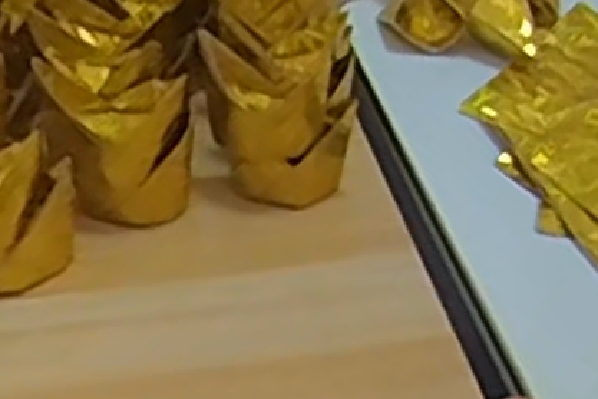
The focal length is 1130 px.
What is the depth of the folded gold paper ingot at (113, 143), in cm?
47.3
